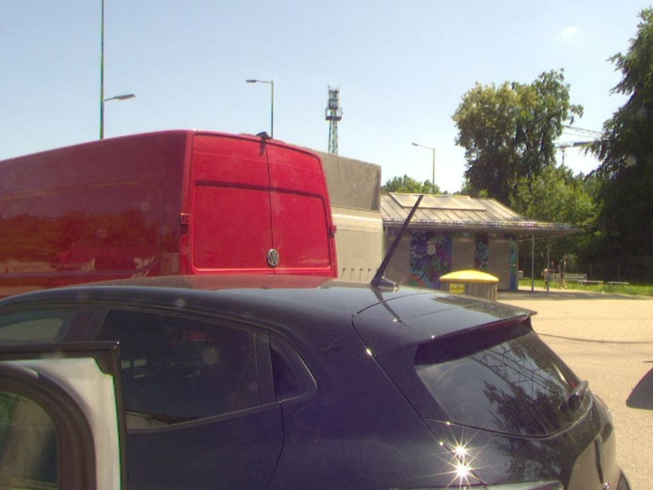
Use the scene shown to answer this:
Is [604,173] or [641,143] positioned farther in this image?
[604,173]

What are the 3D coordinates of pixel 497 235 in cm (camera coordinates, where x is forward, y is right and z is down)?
(2966, 818, -39)

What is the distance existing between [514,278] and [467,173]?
3546 centimetres

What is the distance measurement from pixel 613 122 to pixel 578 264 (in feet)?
45.8

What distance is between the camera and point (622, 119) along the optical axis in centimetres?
5070

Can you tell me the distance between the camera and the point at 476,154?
221 ft

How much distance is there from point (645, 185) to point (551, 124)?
1666cm

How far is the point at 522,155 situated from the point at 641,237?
16.4 m

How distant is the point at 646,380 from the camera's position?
795 centimetres

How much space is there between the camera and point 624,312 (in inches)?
730

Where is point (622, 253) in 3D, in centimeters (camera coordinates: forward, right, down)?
(5231, 2503, 66)

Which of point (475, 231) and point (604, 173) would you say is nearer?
point (475, 231)

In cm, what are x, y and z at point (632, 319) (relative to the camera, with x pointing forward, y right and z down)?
(1679, 832, 189)

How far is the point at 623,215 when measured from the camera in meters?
50.3

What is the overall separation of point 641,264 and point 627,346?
4476 centimetres

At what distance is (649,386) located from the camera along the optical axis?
24.7ft

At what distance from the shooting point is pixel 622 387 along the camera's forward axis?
782cm

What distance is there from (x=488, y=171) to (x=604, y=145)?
1453 centimetres

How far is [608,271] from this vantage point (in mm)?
55783

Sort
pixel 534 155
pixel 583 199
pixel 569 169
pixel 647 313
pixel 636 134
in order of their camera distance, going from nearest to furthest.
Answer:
pixel 647 313, pixel 636 134, pixel 534 155, pixel 569 169, pixel 583 199

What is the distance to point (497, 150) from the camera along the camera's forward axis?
63.6 metres

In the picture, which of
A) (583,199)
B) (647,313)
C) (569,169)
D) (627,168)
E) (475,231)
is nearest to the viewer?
(647,313)

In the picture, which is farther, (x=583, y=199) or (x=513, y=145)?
(x=583, y=199)
